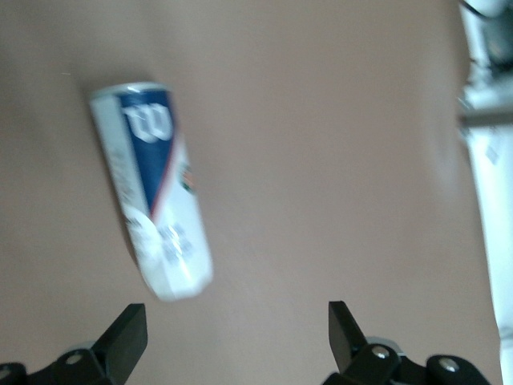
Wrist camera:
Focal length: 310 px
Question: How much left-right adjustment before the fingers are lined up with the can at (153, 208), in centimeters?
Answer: left 8.8

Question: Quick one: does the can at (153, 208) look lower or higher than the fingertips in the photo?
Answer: higher

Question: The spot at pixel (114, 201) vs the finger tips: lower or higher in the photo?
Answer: higher

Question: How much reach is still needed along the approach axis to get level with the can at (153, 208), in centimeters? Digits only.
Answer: 13.6

